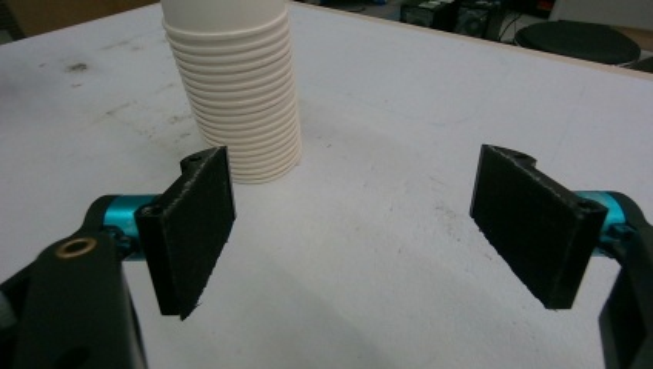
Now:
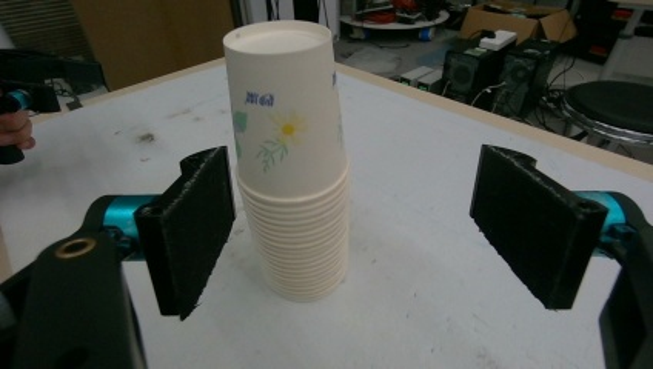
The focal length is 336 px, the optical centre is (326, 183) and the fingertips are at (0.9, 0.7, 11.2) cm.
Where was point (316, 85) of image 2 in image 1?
out of view
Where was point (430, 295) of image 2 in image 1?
[387, 167]
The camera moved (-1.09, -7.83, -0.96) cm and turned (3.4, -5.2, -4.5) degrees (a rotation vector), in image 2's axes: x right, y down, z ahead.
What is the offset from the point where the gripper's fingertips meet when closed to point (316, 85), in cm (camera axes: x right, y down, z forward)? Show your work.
In image 1: out of view, so can't triangulate
Estimated depth: about 15.8 cm
Right of the camera = (x - centre x) * depth / focal length = (316 - 326) * 15.8 / 336 = -0.5 cm
Down from the camera = (y - centre y) * depth / focal length = (85 - 183) * 15.8 / 336 = -4.6 cm
Offset = (right, down, depth) - fingertips = (-0.5, -4.6, 15.8) - (0.9, 0.7, 11.2) = (-1.4, -5.3, 4.6) cm
If I closed now, would that point be between the fingertips? no
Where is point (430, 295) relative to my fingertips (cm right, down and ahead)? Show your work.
In image 1: (387, 167)
Lens distortion: small
Corrected for the turn = (387, 167) rotated by (-3.4, 5.2, 4.5) degrees = (419, 193)
Disparity in y = 193 - 295 = -102 px
Pixels from centre = 193 - 183 = 10 px
Depth = (focal length * move down - pixels from centre * move ahead) / disparity = (336 * (-7.83) - 10 * (-0.96)) / (-102) = (-2630.88 - (-9.6)) / (-102) = -2621.28 / (-102) = 25.7 cm
Right of the camera = (x - centre x) * depth / focal length = (430 - 326) * 25.7 / 336 = 8.0 cm
Down from the camera = (y - centre y) * depth / focal length = (295 - 183) * 25.7 / 336 = 8.6 cm
Offset = (right, down, depth) - fingertips = (8.0, 8.6, 25.7) - (0.9, 0.7, 11.2) = (7.1, 7.9, 14.5) cm
If I closed now, would that point be between the fingertips? no
